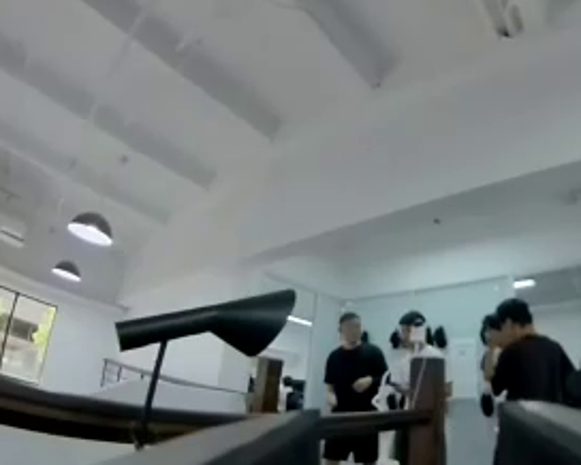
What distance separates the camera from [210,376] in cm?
345.1

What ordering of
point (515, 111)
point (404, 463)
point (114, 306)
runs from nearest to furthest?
1. point (404, 463)
2. point (515, 111)
3. point (114, 306)

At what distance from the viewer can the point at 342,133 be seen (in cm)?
279.9

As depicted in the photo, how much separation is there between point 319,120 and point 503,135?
2.03m

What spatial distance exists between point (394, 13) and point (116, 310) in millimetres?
7448

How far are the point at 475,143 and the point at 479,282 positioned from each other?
7.338 ft

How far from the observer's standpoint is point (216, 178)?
477.5 cm

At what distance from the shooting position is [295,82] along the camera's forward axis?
3.21 meters

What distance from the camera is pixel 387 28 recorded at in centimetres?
237.9

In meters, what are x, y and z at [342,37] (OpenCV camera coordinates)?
(0.341, -1.617, 2.459)

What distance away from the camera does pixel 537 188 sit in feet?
4.57

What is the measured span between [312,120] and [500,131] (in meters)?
2.14

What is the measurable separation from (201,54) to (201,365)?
3.27 meters

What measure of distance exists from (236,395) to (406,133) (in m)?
2.36

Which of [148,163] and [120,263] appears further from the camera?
[120,263]

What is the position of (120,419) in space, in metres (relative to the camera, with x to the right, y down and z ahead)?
(-0.358, 0.355, 0.599)

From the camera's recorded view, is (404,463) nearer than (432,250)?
Yes

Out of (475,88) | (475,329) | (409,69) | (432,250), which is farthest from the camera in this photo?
(432,250)

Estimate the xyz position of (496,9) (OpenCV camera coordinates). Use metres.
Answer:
(1.306, -1.631, 1.701)

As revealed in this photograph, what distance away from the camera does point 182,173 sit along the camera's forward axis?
466.6 centimetres

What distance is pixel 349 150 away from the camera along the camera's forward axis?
2.59 meters

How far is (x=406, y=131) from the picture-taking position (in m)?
2.17
